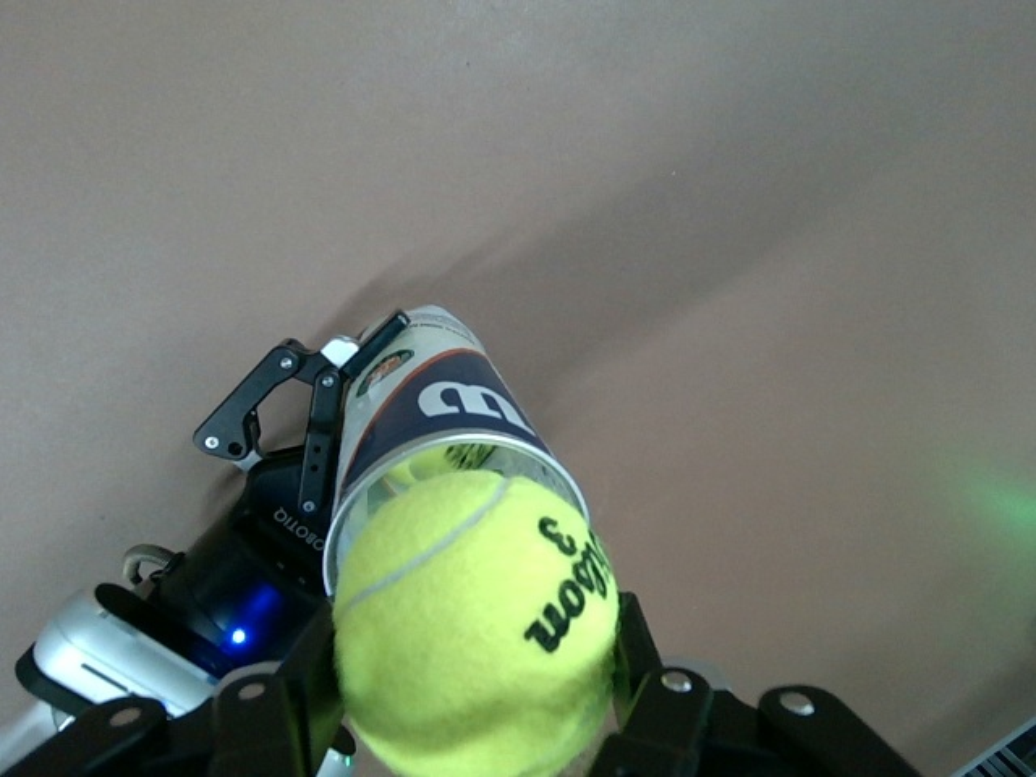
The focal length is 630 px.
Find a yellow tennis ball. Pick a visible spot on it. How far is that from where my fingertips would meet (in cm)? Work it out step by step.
Where the fingertips would meet: pixel (480, 619), depth ≈ 16.4 cm
Yellow tennis ball: pixel (476, 598), depth ≈ 12.3 cm
Forward = object depth − fingertip depth = 12.3 − 16.4 = -4.1 cm
Right of the fingertips ≈ 0.2 cm
Down from the fingertips ≈ -1.9 cm
Distance = √(forward² + right² + down²) = √((-4.1)² + 0.2² + (-1.9)²) = 4.5 cm
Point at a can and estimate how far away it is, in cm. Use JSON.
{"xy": [429, 408], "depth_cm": 18.4}
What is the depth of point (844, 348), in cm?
43.2
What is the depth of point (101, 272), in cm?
31.9
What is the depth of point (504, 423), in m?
0.179
